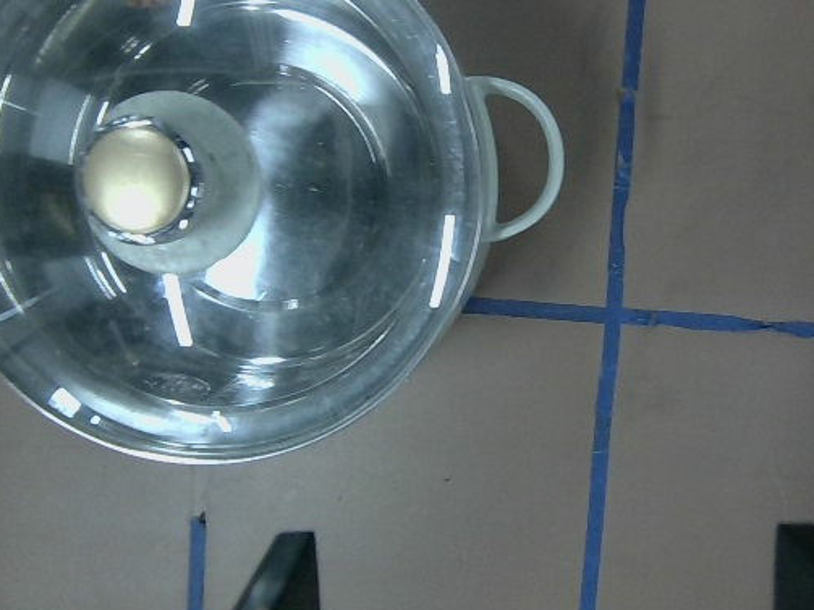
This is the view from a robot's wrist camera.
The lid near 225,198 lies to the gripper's left.
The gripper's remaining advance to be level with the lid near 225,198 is 13 centimeters.
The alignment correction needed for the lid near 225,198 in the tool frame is 11 centimeters left and 7 centimeters up.
